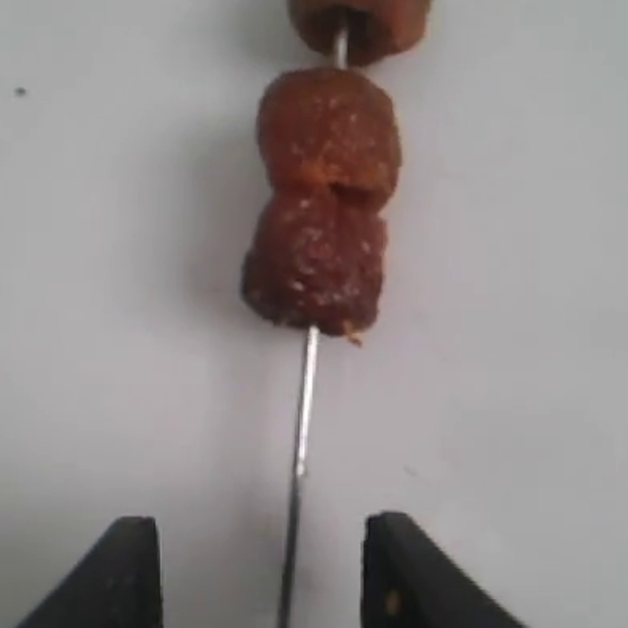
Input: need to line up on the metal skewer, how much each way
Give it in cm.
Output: About 1.5cm right and 7.4cm up.
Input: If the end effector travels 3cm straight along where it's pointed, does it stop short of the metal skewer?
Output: Yes.
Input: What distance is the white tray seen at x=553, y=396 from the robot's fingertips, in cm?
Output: Looks like 5.6cm.
